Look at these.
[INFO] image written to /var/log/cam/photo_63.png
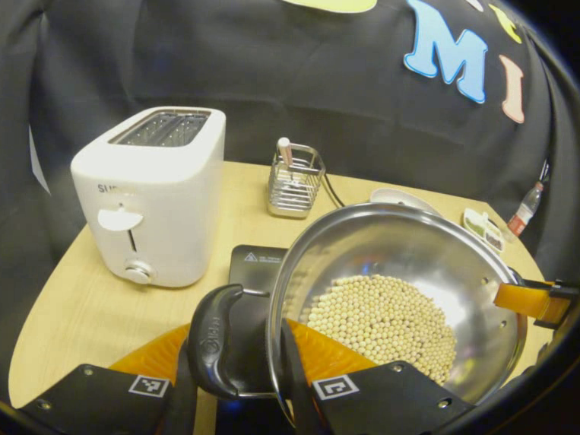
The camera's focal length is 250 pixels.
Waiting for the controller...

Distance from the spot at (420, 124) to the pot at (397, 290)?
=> 575 mm
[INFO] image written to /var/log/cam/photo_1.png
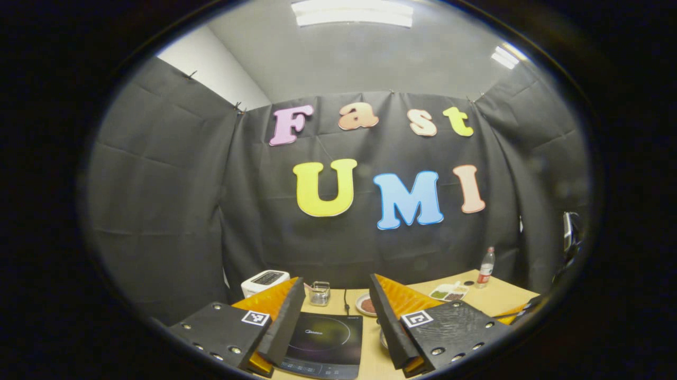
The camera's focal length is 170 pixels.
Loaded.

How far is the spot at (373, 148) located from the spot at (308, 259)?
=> 783 mm
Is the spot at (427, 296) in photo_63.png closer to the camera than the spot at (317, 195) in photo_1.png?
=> Yes
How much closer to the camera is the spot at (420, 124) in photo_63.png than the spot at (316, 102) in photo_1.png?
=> 447 mm
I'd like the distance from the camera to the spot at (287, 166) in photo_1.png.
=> 932 mm
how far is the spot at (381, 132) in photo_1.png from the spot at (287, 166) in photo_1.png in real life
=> 598 mm
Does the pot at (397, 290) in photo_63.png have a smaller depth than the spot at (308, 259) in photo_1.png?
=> Yes
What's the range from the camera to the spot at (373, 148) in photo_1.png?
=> 895 mm
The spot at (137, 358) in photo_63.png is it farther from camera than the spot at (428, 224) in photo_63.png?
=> No
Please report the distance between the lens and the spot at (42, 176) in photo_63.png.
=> 399 mm
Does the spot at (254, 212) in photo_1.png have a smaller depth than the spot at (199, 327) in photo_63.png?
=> No
